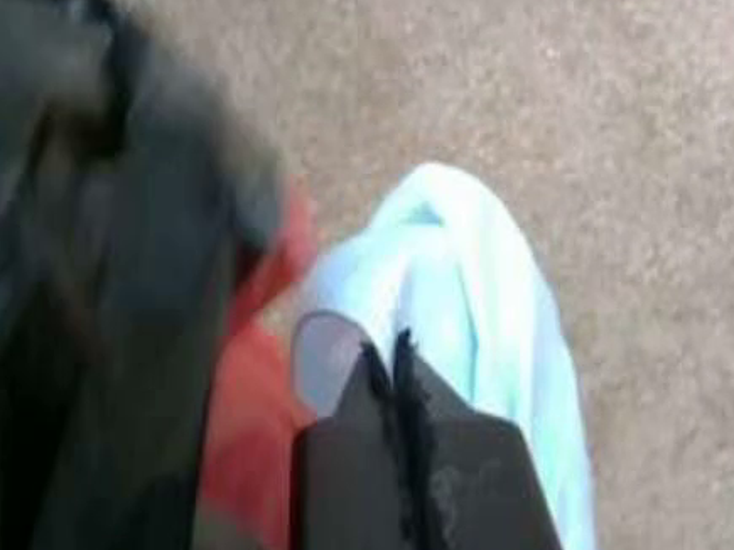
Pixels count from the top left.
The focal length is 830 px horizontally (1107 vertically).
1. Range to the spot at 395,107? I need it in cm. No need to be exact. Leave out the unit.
52
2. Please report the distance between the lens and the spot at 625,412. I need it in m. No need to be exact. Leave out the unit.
0.41
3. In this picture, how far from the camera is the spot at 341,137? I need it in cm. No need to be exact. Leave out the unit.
51
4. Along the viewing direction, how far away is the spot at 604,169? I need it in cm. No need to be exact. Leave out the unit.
47
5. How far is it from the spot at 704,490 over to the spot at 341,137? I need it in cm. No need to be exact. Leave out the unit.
25
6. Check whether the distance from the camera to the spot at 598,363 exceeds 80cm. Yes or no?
no
